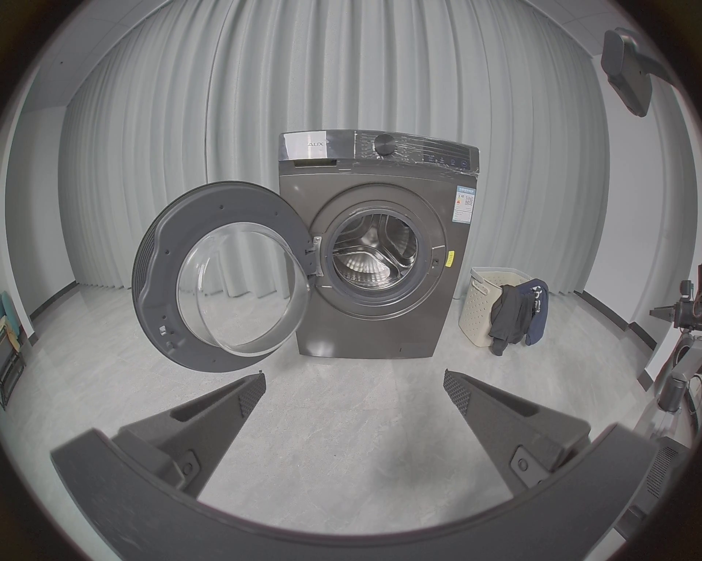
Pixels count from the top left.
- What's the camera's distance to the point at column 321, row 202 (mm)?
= 515
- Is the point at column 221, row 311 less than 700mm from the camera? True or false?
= False
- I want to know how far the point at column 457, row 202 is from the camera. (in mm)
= 496
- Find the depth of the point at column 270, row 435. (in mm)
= 475
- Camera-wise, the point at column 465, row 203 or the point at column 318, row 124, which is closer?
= point at column 465, row 203
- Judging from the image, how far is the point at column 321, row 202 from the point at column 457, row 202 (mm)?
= 402
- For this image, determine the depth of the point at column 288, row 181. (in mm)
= 488
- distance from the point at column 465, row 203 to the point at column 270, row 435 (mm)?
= 948
